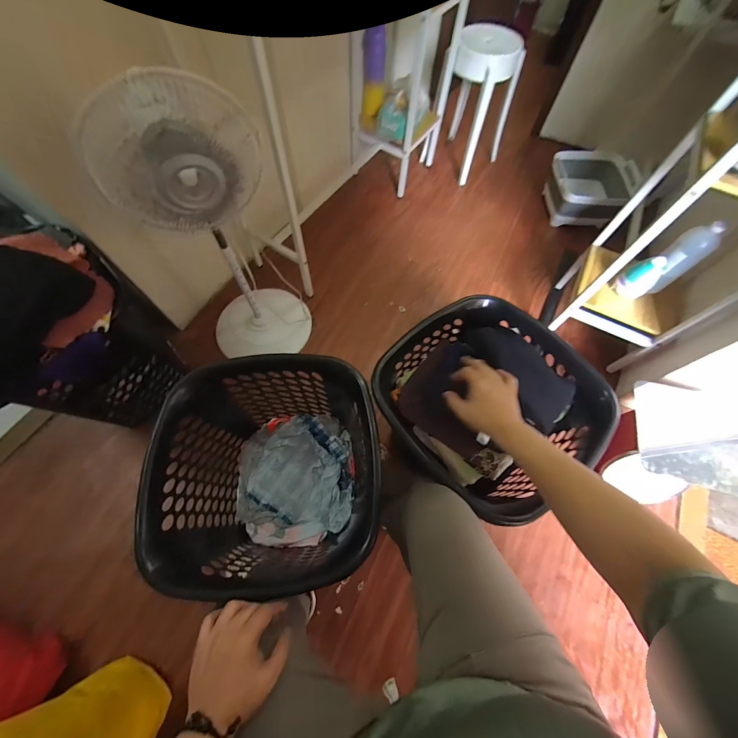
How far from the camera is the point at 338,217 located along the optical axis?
4.489 ft

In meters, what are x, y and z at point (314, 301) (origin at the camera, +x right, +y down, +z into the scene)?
(-0.208, -0.262, 1.197)

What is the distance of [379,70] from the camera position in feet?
3.961

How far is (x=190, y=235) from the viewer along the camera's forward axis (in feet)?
3.257

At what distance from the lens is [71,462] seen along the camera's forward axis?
96.4cm

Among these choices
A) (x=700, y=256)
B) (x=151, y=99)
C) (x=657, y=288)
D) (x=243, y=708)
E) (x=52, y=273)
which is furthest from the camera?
(x=657, y=288)

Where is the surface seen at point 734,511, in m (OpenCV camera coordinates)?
(1.248, 0.487, 1.059)

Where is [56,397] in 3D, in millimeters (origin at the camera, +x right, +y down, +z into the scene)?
(-694, 64, 689)

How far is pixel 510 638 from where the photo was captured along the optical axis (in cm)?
40.4

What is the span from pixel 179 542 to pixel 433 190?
1.659m

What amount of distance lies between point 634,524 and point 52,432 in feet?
4.636

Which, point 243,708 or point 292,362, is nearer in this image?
point 243,708

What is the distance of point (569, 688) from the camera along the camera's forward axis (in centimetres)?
37.6

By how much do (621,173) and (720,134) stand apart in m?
0.817

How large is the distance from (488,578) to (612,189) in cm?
176.5

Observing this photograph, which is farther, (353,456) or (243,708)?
(353,456)

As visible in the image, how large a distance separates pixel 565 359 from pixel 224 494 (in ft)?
2.750

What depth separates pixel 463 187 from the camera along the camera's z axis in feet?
5.045

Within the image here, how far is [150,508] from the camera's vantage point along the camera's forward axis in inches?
20.54

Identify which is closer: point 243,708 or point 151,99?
point 243,708

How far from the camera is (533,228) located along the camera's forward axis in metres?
1.377

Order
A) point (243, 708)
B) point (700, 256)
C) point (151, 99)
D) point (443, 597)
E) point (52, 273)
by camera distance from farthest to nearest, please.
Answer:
1. point (700, 256)
2. point (52, 273)
3. point (151, 99)
4. point (443, 597)
5. point (243, 708)

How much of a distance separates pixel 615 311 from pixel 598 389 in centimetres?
48.4
